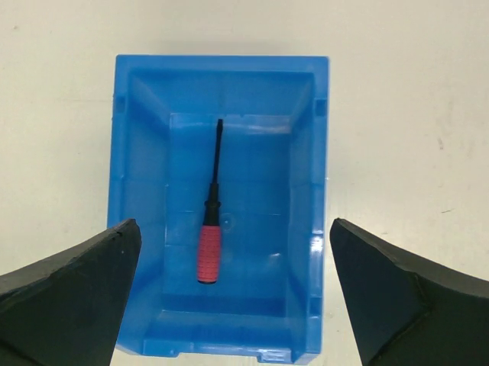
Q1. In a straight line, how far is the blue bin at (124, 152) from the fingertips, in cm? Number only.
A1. 12.1

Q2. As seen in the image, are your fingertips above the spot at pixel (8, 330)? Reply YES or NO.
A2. YES

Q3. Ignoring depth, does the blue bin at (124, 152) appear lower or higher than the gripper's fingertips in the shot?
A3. higher

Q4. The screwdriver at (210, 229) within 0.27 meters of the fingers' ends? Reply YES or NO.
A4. YES

